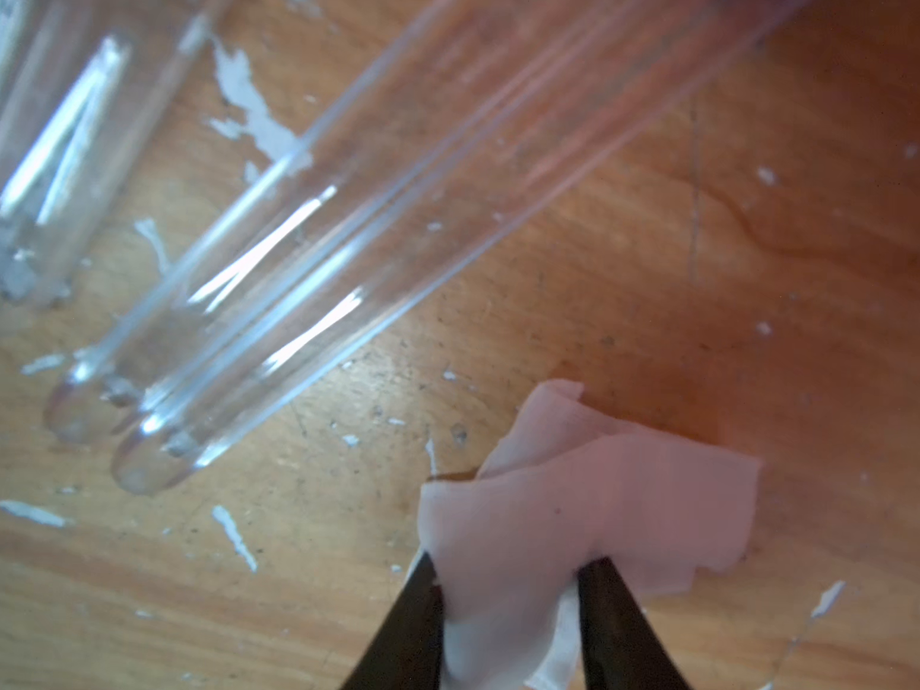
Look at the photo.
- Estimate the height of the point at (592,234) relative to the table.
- approximately 0.000 m
